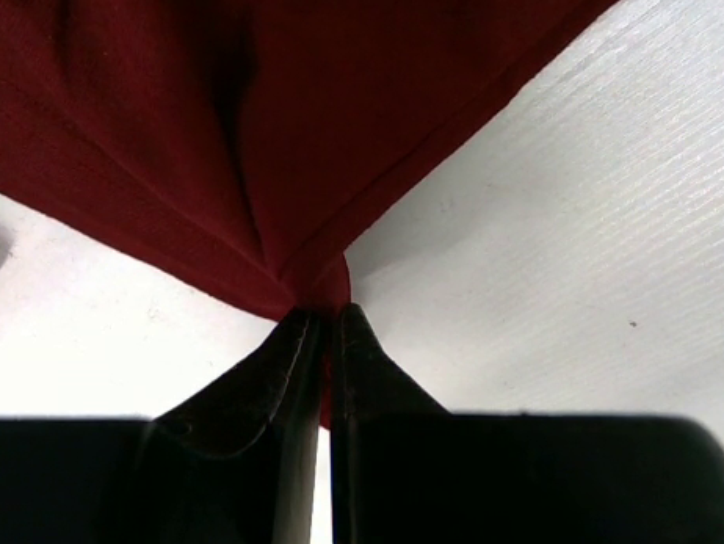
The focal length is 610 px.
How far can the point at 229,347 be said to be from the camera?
0.588 ft

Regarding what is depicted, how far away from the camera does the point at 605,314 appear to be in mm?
159

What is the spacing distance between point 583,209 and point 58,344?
154 mm

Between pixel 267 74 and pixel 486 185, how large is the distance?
2.12 inches

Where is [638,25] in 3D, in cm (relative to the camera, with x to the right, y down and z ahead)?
(5.2, -4.6, 11.3)

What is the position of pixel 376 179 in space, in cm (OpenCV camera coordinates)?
(0.3, -2.0, 13.2)

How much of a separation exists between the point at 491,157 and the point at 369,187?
2.7 cm

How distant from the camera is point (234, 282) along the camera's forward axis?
15.8 centimetres

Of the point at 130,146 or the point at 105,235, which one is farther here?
the point at 105,235

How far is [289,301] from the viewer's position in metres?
0.16

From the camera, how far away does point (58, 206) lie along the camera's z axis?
5.80 inches

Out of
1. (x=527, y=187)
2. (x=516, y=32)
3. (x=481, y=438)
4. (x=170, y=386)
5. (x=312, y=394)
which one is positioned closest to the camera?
(x=481, y=438)

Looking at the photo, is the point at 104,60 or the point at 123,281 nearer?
the point at 104,60

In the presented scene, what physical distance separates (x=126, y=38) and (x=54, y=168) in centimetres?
4.2

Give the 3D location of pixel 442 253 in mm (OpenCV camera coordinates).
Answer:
(20, -5, 151)

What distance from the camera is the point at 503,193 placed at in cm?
13.9

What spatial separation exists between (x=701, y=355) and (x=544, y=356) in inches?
1.61

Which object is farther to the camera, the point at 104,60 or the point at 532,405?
the point at 532,405

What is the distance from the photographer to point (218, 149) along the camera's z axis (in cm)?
13.0

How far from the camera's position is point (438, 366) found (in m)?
0.18

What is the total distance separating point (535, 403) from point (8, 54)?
0.531ft

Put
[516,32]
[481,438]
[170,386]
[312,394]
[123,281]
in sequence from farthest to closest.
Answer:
1. [170,386]
2. [123,281]
3. [516,32]
4. [312,394]
5. [481,438]

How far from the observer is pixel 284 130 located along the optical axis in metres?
0.13
